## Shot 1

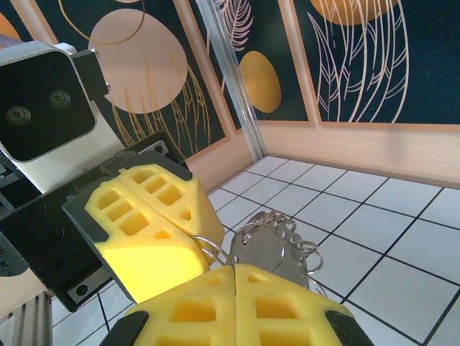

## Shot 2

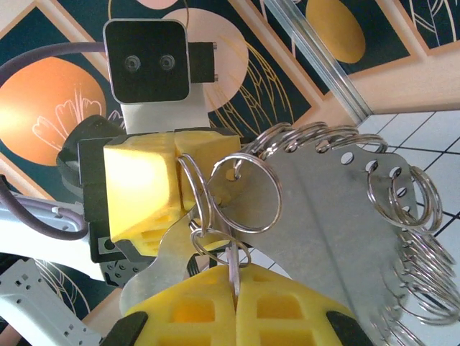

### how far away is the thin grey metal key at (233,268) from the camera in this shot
It's 82 millimetres away.

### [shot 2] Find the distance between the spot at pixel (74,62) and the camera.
Around 670 millimetres.

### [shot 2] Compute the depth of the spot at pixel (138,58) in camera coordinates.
Estimated at 149 millimetres.

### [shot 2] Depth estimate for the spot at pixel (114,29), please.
Around 141 millimetres.

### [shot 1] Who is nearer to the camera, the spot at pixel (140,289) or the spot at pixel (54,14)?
The spot at pixel (140,289), by the look of it.

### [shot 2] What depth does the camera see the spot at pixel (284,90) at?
Its depth is about 753 millimetres.

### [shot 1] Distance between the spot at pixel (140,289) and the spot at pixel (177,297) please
It's about 47 millimetres.

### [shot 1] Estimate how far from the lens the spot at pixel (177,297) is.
Its depth is about 70 millimetres.

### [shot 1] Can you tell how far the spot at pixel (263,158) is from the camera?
About 925 millimetres from the camera.

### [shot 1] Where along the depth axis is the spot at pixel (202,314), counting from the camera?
72 millimetres or so.

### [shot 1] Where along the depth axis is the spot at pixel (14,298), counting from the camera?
Its depth is about 667 millimetres.

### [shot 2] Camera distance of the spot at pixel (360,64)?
Somewhere near 657 millimetres.

